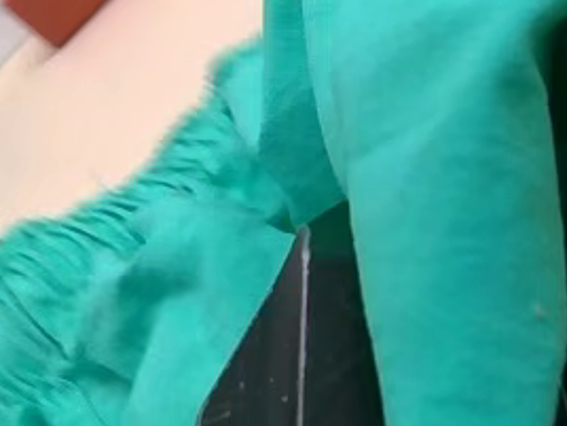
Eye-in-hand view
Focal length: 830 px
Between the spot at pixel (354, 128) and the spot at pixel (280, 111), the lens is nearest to the spot at pixel (354, 128).
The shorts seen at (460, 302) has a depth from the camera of 5.8 cm.
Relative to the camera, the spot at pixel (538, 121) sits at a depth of 5.7 cm.
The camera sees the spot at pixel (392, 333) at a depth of 6.1 cm.
